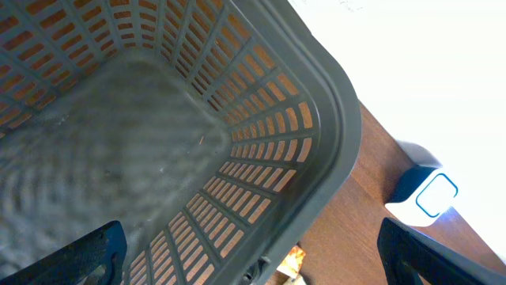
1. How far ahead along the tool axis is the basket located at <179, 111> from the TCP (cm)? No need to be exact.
33 cm
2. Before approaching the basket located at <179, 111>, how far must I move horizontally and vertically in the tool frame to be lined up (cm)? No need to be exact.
12 cm left / 6 cm down
